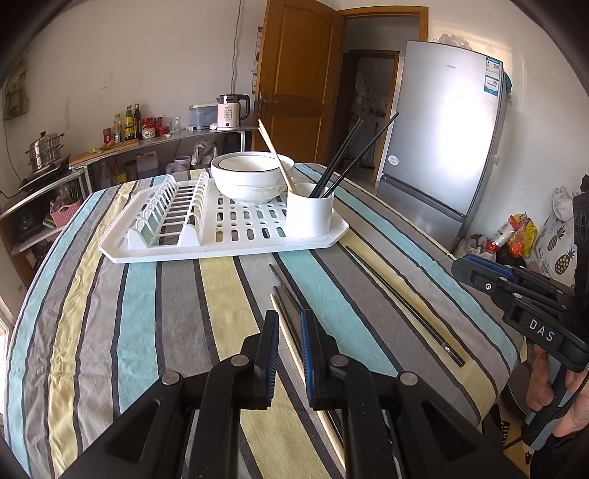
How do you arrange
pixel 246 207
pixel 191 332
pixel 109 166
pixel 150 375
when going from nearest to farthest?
pixel 150 375, pixel 191 332, pixel 246 207, pixel 109 166

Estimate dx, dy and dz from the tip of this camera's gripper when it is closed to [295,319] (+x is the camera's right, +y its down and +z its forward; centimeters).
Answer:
(0.4, 2.7, 9.3)

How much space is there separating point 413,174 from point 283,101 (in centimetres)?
109.8

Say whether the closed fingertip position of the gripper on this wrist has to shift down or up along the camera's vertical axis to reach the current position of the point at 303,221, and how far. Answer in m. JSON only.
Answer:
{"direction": "up", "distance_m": 0.086}

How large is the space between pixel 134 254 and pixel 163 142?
1.112 meters

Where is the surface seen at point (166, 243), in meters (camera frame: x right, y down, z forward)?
(-0.185, -0.022, 0.298)

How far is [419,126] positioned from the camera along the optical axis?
2.549 feet

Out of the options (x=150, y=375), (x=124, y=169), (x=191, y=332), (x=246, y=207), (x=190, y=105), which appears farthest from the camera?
(x=190, y=105)

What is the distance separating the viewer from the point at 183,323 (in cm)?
20.0

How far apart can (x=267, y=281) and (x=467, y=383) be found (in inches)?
10.50

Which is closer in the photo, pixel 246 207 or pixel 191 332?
pixel 191 332

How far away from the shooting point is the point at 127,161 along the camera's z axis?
1.134 metres

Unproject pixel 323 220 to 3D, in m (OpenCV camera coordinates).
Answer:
(0.046, -0.053, 0.319)

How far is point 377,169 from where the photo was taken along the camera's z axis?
287.1 cm

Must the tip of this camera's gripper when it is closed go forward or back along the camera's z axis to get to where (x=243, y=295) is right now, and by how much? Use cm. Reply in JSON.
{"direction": "forward", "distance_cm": 11.2}

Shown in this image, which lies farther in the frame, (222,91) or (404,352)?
(222,91)

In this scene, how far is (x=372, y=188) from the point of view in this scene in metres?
2.869

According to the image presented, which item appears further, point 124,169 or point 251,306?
point 124,169

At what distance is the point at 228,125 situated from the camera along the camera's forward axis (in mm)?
1192

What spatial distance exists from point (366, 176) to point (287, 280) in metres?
3.505

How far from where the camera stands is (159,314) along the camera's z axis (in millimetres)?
203

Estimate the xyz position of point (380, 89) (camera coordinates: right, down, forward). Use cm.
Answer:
(139.9, -265.4, 262.6)

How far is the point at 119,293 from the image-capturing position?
21.3 cm

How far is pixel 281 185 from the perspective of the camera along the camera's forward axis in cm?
38.1

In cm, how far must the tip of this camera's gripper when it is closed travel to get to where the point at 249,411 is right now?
9.1

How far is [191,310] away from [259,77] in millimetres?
1583

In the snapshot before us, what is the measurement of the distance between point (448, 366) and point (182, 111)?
187.9cm
